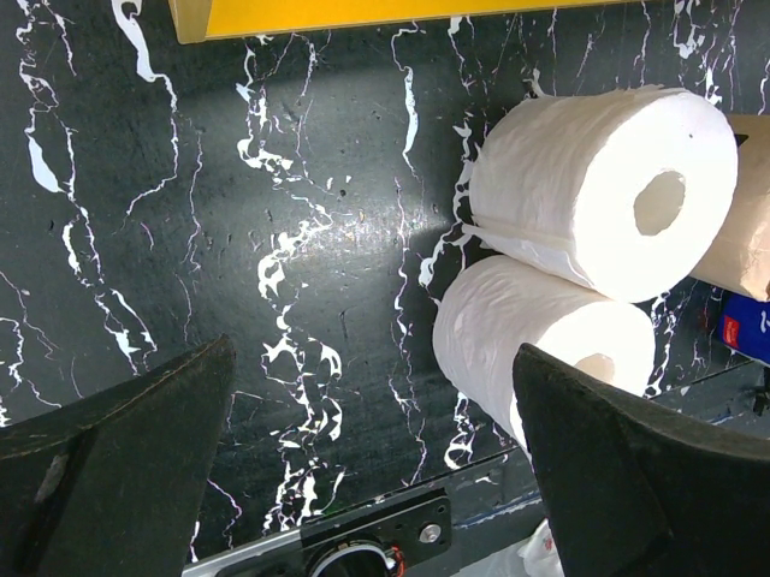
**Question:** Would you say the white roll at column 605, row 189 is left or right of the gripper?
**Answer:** right

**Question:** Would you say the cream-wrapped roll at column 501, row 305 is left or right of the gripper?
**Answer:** right

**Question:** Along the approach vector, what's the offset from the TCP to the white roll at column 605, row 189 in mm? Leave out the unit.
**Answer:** 104

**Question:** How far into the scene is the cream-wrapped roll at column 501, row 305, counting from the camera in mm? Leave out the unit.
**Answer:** 288

